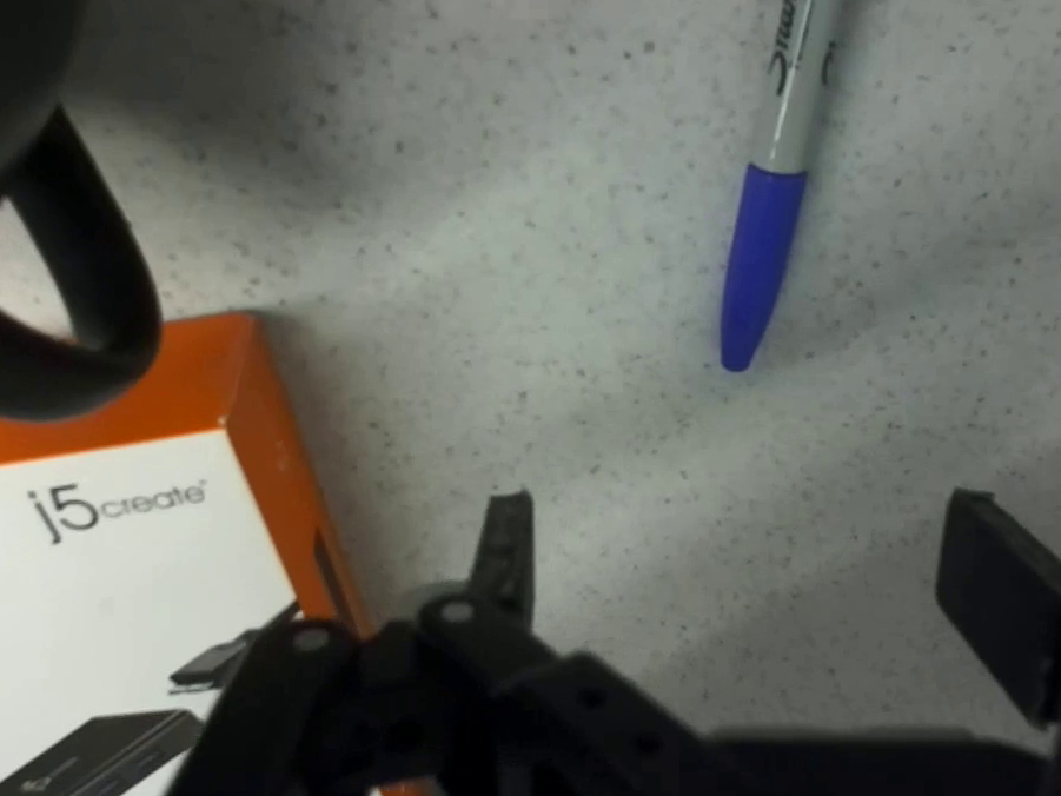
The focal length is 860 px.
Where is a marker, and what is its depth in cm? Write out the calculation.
Location: (798, 72)
Endpoints: (746, 177), (803, 189)
Size in the image = √((803 - 746)² + (189 - 177)²) = 58 px
Physical size ≈ 1.3 cm
Depth = focal length × physical size / size in the image = 860 × 1.3 / 58 = 19.3 cm
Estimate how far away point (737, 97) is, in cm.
17.7
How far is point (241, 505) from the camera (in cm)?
16.6
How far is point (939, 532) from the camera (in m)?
0.271
